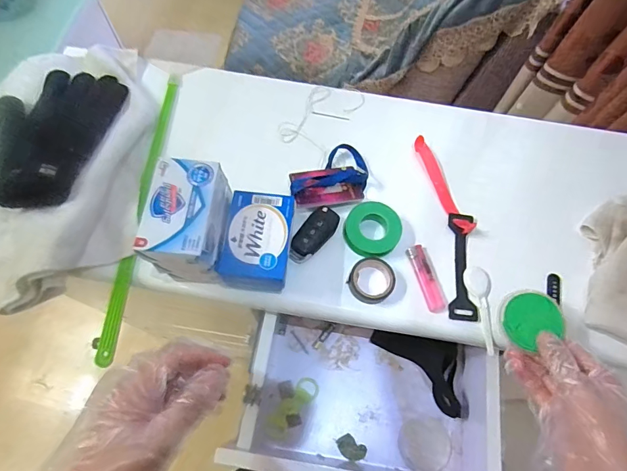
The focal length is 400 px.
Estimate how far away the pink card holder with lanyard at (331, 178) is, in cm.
50.6
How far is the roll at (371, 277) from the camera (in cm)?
46.1
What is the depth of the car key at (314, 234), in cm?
47.5
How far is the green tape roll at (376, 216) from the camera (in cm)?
47.8
